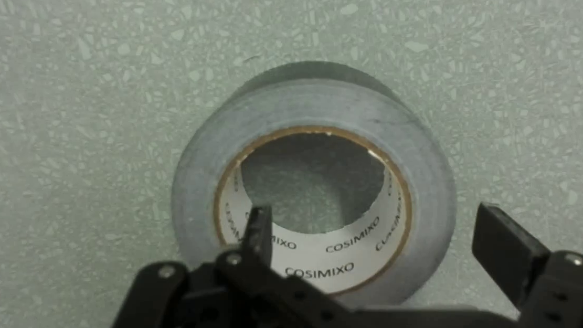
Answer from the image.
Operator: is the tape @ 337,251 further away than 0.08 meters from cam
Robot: Yes.
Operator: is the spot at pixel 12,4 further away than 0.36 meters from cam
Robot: No.
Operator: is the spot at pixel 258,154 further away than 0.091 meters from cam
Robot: Yes.
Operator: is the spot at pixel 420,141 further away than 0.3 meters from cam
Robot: No.
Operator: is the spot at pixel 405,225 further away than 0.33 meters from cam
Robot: No.
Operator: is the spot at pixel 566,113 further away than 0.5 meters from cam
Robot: No.
